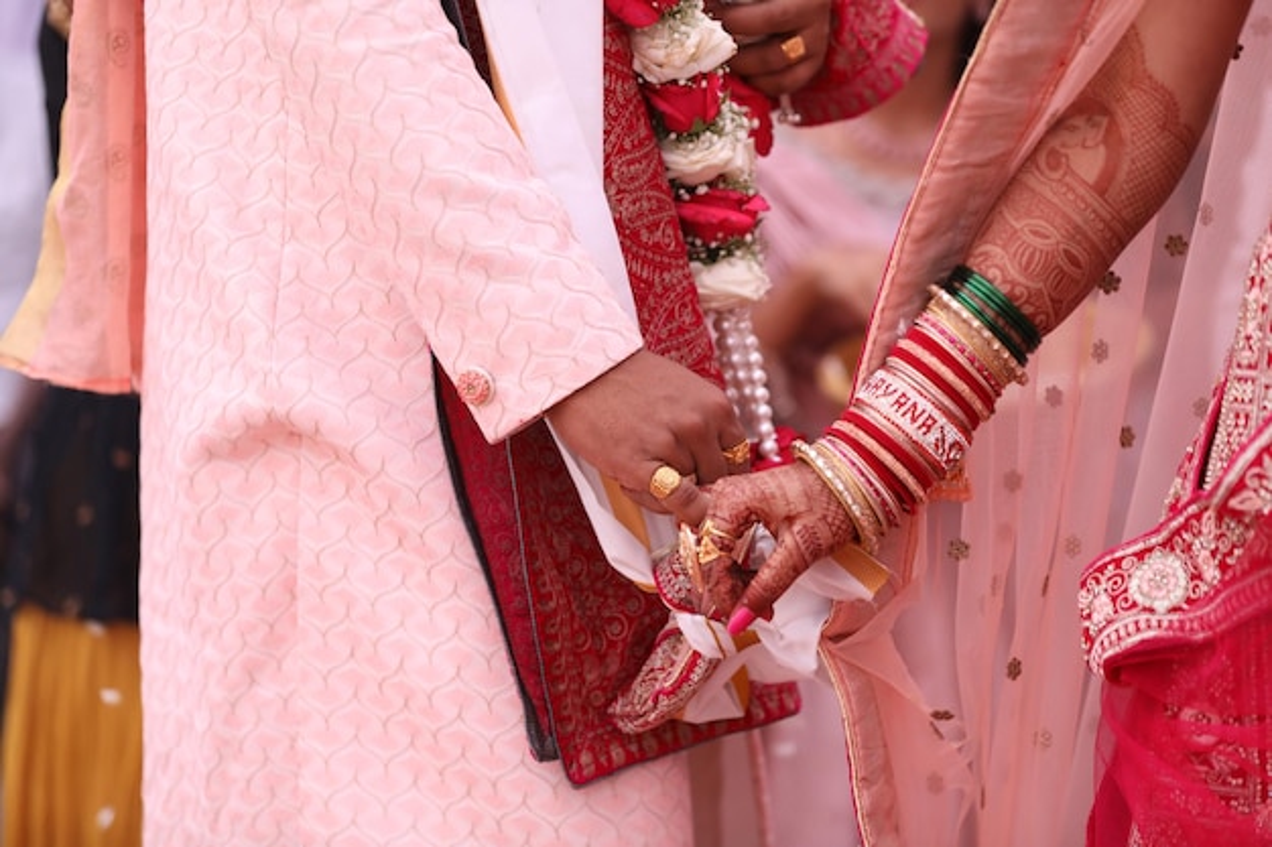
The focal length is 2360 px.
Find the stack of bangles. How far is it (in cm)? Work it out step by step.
Pixel: (923, 403)
Endpoints: (846, 508), (1004, 295)
Span in pixels = √((1004 - 846)² + (508 - 295)²) = 265 px
Physical span ≈ 15.4 cm
Depth = focal length · physical span / span in pixels = 2360 · 15.4 / 265 = 137.1 cm
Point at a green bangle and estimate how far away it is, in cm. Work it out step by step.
Pixel: (1000, 305)
Endpoints: (958, 267), (1039, 344)
Span in pixels = √((1039 - 958)² + (344 - 267)²) = 112 px
Physical span ≈ 6.5 cm
Depth = focal length · physical span / span in pixels = 2360 · 6.5 / 112 = 137.0 cm
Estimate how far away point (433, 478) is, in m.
1.458
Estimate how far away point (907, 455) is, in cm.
135.8
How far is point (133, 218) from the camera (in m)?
1.661
